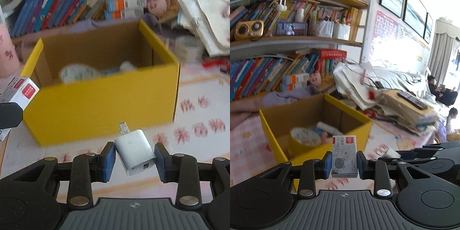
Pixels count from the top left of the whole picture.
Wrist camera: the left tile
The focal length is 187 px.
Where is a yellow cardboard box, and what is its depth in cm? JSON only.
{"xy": [100, 98], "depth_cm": 24.7}
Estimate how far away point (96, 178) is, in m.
0.093
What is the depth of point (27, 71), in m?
0.272
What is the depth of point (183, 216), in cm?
5.0
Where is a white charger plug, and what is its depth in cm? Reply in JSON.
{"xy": [135, 152], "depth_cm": 12.3}
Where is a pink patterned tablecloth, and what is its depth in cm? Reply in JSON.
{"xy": [210, 111], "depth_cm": 33.5}
